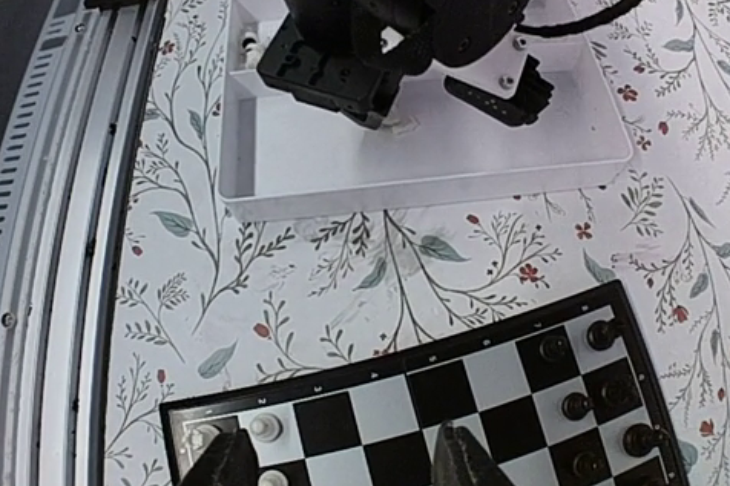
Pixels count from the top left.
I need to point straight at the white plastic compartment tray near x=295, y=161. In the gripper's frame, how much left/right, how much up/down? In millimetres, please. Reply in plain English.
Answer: The in-plane displacement from the gripper axis to the white plastic compartment tray near x=295, y=161 amounts to 26 mm to the left and 49 mm down.
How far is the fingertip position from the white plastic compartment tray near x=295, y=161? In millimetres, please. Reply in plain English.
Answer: From the fingertips, the distance to the white plastic compartment tray comes to 272 mm.
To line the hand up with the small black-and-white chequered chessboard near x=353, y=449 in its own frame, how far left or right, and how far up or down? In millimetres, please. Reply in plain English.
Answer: To line the gripper up with the small black-and-white chequered chessboard near x=353, y=449 in its own frame, it should move 10 mm to the right and 148 mm down.
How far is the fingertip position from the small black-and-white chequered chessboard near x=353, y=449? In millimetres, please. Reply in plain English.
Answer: From the fingertips, the distance to the small black-and-white chequered chessboard comes to 183 mm.
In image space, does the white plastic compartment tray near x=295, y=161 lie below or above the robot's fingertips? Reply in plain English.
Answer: The white plastic compartment tray near x=295, y=161 appears above the robot's fingertips in the image.
